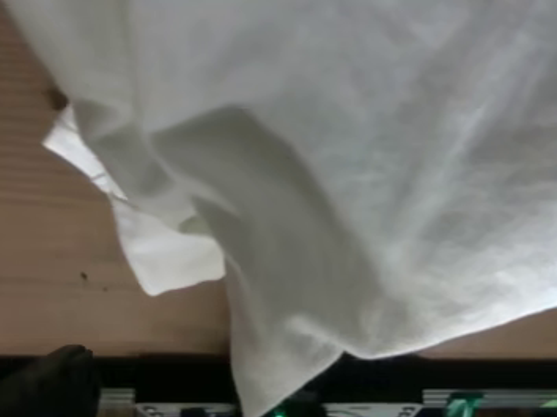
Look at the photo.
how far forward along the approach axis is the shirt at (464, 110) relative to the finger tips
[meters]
0.020 meters
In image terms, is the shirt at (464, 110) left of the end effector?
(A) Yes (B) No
B
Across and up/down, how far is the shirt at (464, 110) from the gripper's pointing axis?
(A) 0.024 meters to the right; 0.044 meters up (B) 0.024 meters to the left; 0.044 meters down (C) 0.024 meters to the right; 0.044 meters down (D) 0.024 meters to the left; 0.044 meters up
A
